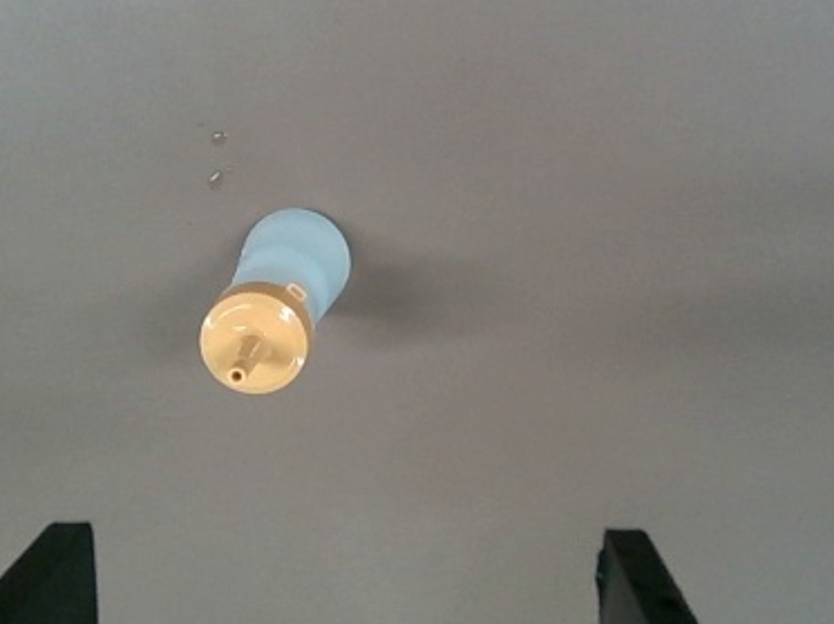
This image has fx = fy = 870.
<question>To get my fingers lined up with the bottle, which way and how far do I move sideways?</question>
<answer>51mm to the left</answer>
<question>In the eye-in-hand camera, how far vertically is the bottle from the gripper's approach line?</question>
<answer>6mm up</answer>
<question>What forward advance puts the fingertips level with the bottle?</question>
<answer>320mm</answer>
